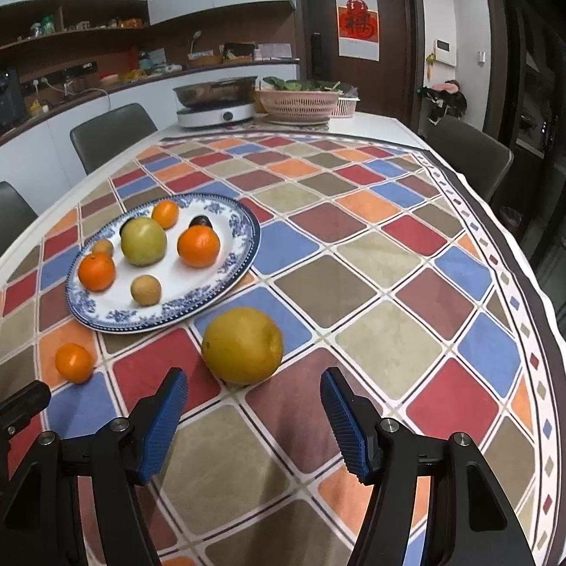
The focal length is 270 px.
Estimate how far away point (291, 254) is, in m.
0.254
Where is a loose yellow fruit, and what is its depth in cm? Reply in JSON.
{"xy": [242, 345], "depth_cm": 14.3}
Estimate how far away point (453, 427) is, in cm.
13.1
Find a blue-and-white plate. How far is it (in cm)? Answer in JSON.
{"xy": [237, 218], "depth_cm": 28.2}
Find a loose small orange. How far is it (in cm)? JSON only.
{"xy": [74, 362], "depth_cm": 16.3}
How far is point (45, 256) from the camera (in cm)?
30.8
